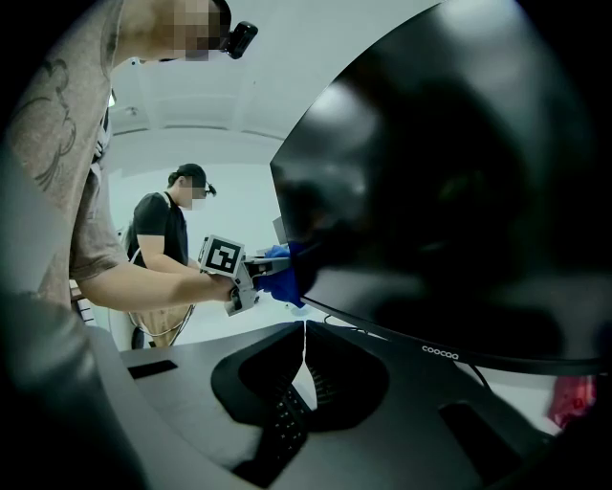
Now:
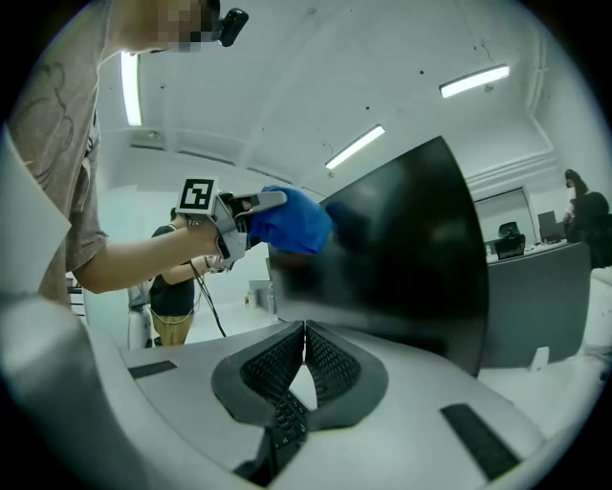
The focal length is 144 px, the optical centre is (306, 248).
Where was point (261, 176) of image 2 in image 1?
[258, 137]
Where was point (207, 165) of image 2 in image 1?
[195, 134]
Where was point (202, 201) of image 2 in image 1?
moved
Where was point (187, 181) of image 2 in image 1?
moved
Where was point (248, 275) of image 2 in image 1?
[256, 246]
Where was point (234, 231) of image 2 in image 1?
moved
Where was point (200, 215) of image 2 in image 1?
moved
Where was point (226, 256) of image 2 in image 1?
moved
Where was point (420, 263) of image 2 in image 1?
out of view
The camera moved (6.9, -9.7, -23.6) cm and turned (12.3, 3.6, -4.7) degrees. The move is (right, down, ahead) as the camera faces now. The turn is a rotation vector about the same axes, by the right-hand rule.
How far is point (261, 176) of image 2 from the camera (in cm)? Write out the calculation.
Match in image 1: (258, 137)
Lens distortion: too large to triangulate
Estimated depth ≈ 298.9 cm
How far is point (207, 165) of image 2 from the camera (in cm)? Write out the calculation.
Match in image 1: (195, 134)
Lens distortion: too large to triangulate
Estimated depth ≈ 226.2 cm
